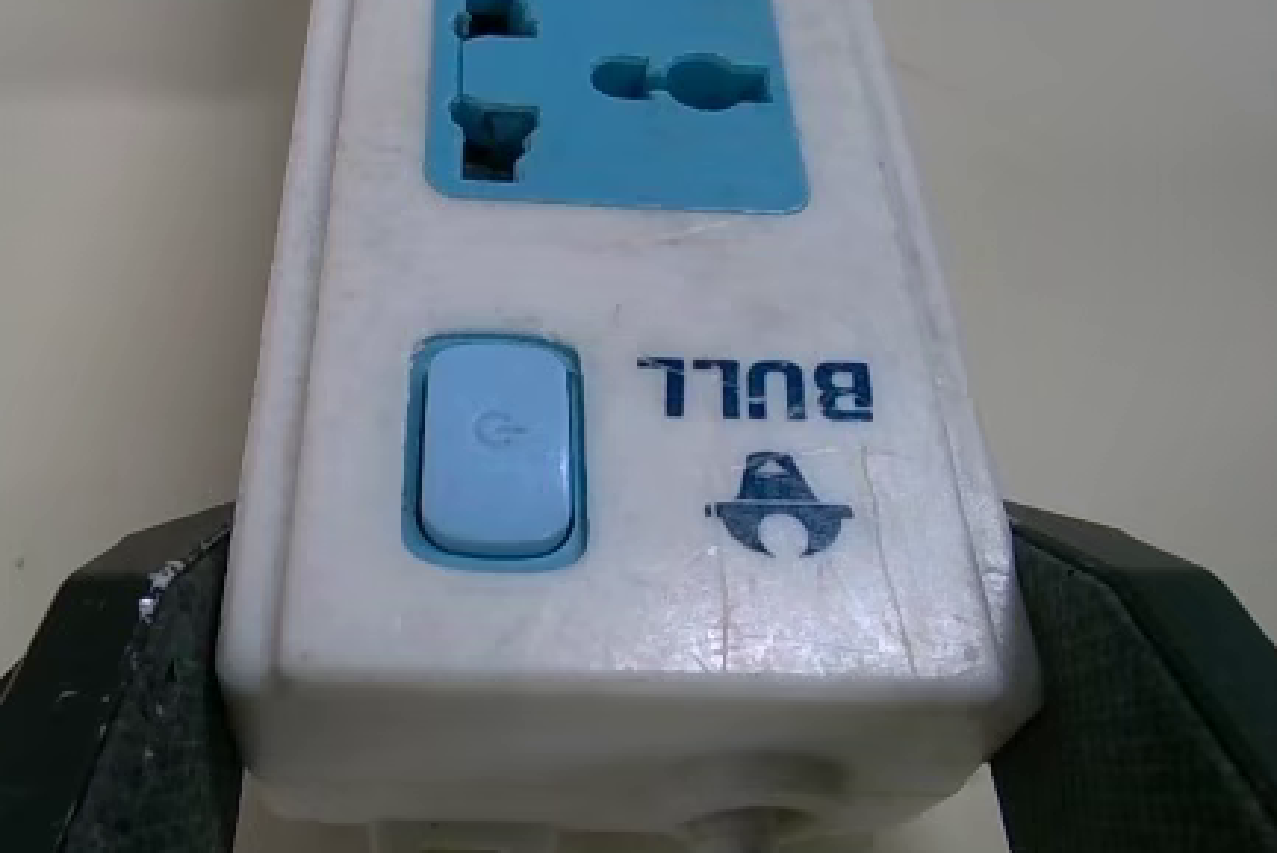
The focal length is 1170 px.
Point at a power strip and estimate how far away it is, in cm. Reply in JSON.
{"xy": [623, 532], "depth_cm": 8.1}
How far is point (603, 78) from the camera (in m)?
0.110
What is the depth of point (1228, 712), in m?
0.064
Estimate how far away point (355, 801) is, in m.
0.088
